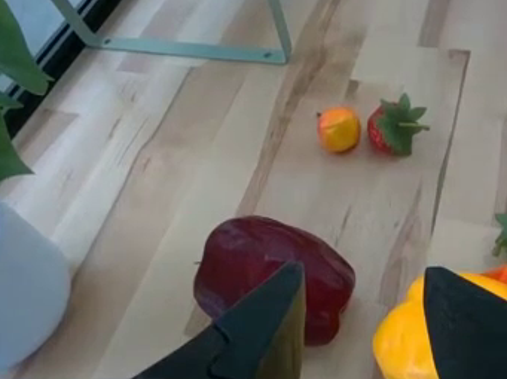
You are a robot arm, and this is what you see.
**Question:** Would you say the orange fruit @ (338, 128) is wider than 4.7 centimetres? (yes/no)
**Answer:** No

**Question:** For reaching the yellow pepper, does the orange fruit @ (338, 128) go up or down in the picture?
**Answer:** Down

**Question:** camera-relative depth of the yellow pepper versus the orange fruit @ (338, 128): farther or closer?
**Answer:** Closer

